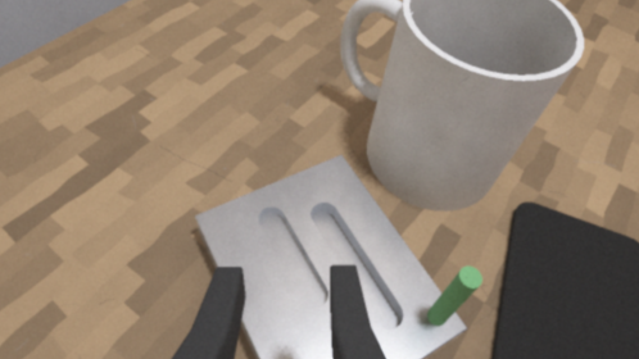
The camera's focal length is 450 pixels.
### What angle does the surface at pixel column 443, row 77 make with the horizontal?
about 90 deg

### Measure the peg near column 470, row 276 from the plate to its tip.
about 0.048 meters

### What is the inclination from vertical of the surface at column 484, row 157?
about 0 deg

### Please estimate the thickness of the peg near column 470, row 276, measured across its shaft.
about 0.009 meters

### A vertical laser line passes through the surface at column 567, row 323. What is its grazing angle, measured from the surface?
about 90 deg

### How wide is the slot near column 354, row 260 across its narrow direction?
about 0.015 meters

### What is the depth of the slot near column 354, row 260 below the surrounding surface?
about 0.010 meters

